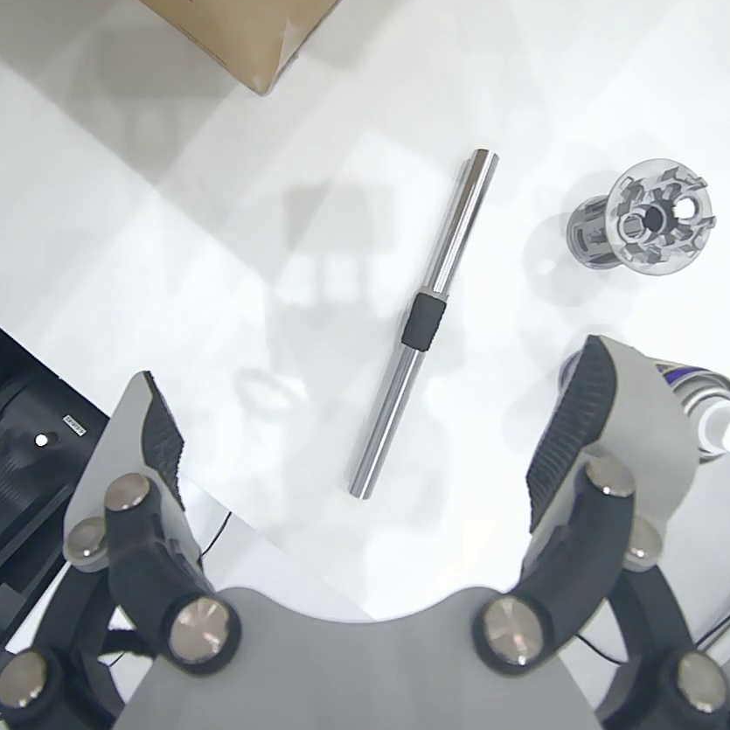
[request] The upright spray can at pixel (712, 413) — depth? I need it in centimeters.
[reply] 16.8 cm
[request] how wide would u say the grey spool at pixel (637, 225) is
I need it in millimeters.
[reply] 75 mm
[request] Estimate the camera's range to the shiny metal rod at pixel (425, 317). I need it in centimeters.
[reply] 25.0 cm
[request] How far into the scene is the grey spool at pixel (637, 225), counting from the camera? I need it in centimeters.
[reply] 21.0 cm
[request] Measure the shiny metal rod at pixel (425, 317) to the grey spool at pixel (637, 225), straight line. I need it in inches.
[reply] 4.8 in
